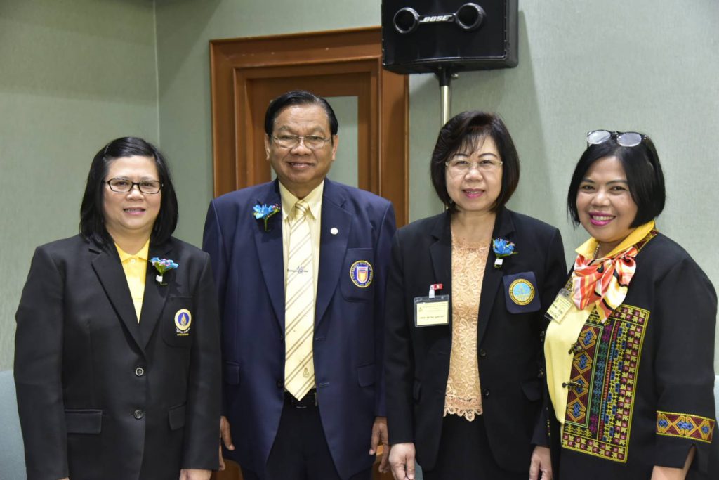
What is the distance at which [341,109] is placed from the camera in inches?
157

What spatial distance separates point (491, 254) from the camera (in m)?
2.06

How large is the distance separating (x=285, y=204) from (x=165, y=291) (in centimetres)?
52

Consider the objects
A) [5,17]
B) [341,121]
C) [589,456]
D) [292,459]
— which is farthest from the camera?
[341,121]

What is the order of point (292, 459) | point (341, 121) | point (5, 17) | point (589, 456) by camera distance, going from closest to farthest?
1. point (589, 456)
2. point (292, 459)
3. point (5, 17)
4. point (341, 121)

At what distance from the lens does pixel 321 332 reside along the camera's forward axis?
2.21 m

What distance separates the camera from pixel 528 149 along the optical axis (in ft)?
11.4

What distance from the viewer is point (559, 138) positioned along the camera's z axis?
3.42 metres

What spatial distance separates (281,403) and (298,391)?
62 mm

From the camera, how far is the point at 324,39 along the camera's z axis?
389 centimetres

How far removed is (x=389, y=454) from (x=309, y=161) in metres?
0.94

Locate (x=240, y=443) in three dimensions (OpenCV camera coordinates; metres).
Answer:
(-0.37, 0.64, 2.26)

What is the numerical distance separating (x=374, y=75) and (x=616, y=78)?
1221mm

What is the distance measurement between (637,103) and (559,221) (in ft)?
2.08

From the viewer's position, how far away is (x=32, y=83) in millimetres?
3516

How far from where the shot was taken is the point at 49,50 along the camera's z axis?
11.8 feet

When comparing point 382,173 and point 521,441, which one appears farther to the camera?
point 382,173

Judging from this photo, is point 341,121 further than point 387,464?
Yes

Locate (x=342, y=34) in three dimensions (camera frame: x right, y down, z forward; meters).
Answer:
(-0.09, -1.09, 3.84)

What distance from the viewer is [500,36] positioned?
3139 mm

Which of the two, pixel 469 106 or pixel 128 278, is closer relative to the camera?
pixel 128 278

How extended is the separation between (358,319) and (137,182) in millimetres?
783

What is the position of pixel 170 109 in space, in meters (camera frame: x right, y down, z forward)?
(-1.13, -0.78, 4.32)
